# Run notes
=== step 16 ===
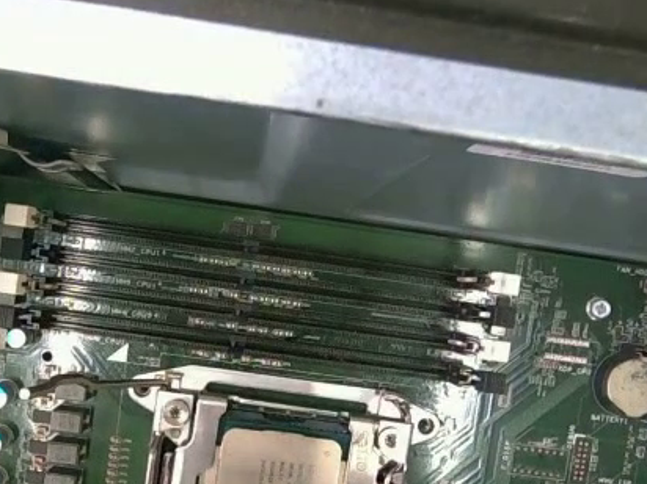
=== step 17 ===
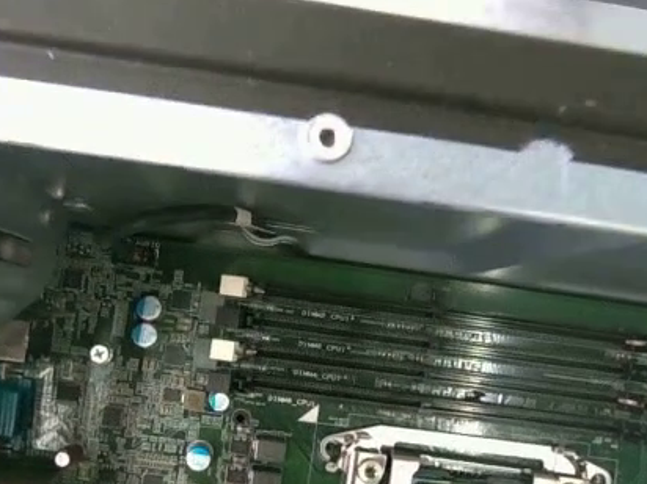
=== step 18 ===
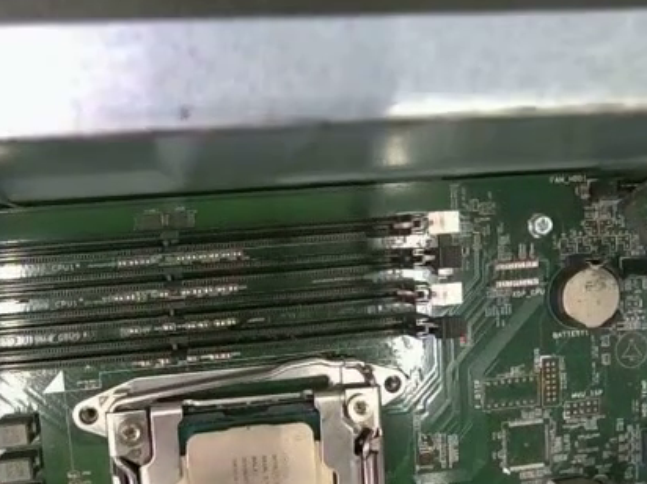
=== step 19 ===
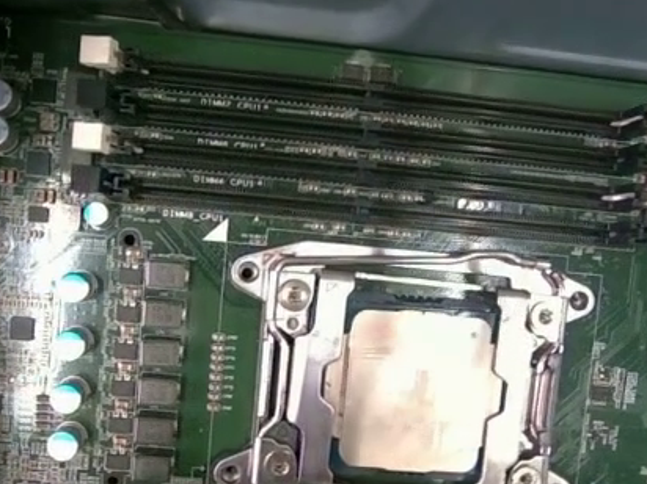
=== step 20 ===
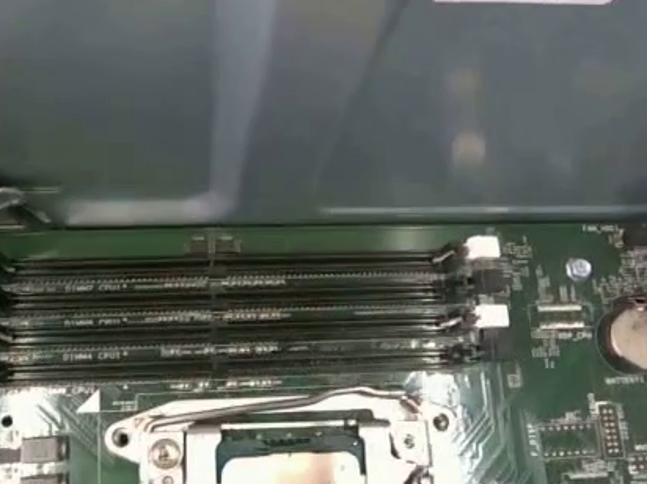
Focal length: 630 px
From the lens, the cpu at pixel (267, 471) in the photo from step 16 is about 192 mm away.
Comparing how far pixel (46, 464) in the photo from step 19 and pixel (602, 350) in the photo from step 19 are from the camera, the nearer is pixel (46, 464) in the photo from step 19.
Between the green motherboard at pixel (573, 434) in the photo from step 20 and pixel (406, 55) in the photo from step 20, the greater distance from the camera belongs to the green motherboard at pixel (573, 434) in the photo from step 20.
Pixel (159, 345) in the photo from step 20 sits 178 mm from the camera.
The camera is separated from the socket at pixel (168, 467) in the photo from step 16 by 191 mm.
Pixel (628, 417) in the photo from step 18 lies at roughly 220 mm from the camera.
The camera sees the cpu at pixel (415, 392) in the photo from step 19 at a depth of 168 mm.
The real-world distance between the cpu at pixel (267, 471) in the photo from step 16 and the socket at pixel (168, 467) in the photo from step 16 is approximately 32 mm.
